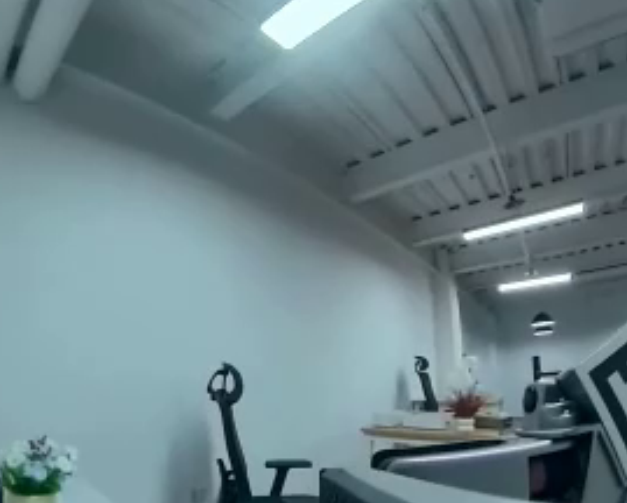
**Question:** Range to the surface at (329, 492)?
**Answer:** 0.3 feet.

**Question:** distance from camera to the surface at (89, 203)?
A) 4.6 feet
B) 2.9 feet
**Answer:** A

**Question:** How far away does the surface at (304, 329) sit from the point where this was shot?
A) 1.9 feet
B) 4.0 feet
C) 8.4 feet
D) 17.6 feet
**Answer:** C

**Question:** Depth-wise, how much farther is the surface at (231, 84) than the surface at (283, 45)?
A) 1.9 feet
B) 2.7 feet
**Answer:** A

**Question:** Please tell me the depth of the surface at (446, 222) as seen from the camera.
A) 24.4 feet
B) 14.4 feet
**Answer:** B

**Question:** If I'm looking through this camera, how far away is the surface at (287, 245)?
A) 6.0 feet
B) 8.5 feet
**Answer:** B

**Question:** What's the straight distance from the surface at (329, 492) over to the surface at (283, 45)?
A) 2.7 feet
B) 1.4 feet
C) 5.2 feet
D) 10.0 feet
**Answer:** C

